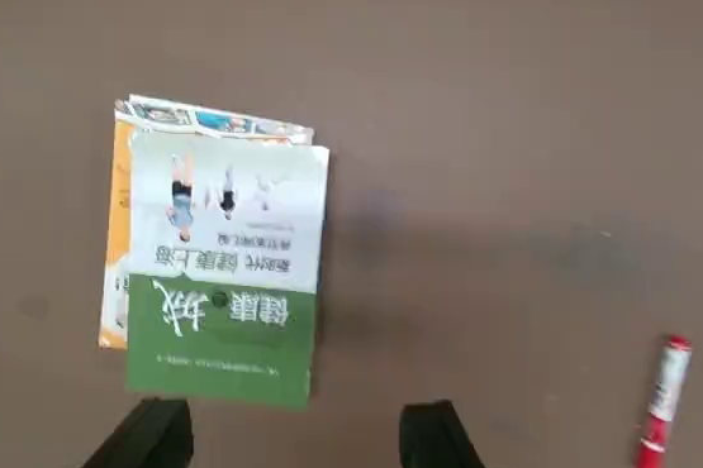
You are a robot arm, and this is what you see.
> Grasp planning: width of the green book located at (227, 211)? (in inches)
6.8 inches
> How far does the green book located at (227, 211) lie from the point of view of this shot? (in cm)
43.7 centimetres
